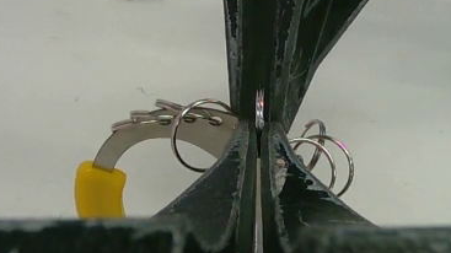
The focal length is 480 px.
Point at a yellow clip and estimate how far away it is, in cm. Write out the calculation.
Pixel: (100, 187)
Edge pixels: (75, 189), (123, 189)
Span in pixels = 123 - 75 = 48 px
Real span ≈ 1.8 cm
Depth = focal length · real span / span in pixels = 480 · 1.8 / 48 = 18.0 cm
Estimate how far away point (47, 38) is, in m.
0.495
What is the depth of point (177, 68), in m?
0.451
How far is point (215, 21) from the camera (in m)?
0.511
